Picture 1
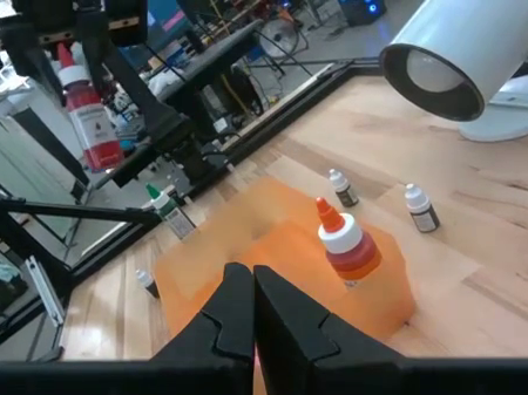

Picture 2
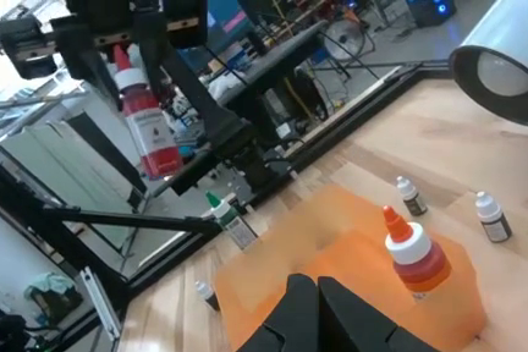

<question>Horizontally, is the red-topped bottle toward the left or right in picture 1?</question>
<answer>Left</answer>
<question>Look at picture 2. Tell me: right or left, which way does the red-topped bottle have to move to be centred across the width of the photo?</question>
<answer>Right</answer>
